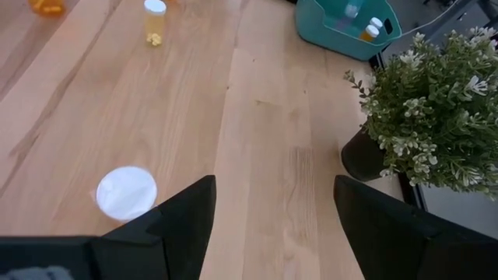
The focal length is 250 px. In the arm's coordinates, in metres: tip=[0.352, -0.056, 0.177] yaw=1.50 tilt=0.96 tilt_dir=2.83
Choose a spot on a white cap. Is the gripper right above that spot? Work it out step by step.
White cap: pixel (159, 12)
Spot straight below the gripper: (202, 251)
Gap right in the image ≈ -0.094 m
Gap up in the image ≈ 0.272 m
Image right, in the arm's axes = (cos(yaw), sin(yaw)) = (cos(1.50), sin(1.50)) = (0.071, 0.997)
Image up, in the arm's axes = (-sin(yaw), cos(yaw)) = (-0.997, 0.071)
Move = gap right × image right + gap up × image up = -0.094 × (0.071, 0.997) + 0.272 × (-0.997, 0.071) = (-0.278, -0.074) m
Goal = tip + move = (0.352, -0.056) + (-0.278, -0.074) = (0.074, -0.130) m
Length of the move = √((-0.278)² + (-0.074)²) = 0.288 m
Lined up (within 0.02 m)? 0.288 ≥ 0.02, so no
